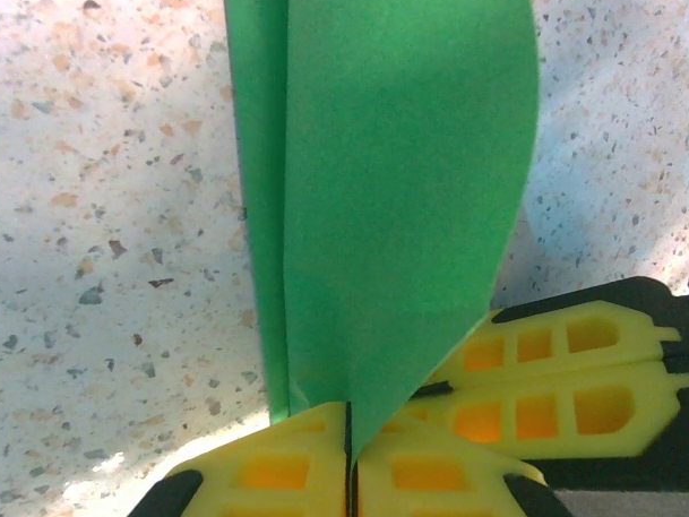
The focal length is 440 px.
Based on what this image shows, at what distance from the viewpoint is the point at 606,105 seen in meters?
0.13

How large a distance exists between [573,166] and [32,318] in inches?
5.45

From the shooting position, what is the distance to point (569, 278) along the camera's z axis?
0.14 metres

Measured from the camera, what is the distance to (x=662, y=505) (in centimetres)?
6.5

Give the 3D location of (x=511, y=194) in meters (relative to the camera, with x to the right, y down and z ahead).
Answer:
(0.033, -0.013, 0.086)

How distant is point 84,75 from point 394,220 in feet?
0.19

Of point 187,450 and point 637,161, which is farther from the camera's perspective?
point 637,161

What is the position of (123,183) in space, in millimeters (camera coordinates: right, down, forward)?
(-40, -13, 79)

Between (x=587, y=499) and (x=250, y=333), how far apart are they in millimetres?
69

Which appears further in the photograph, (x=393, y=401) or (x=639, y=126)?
(x=639, y=126)

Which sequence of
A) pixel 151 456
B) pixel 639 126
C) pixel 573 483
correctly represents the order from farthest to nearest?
pixel 639 126, pixel 151 456, pixel 573 483

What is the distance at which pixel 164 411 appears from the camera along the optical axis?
0.298 ft

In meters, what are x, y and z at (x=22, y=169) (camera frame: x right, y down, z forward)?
(-0.053, -0.015, 0.072)

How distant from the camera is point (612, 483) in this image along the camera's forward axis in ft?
0.22

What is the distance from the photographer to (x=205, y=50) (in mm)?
80

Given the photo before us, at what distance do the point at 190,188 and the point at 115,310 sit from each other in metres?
0.03

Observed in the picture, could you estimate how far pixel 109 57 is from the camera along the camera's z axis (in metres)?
0.07

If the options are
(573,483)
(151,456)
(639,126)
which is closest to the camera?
(573,483)

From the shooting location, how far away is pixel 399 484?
0.07 meters

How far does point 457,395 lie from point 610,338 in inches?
1.35

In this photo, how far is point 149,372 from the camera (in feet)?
0.29

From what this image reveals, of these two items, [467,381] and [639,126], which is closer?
[467,381]
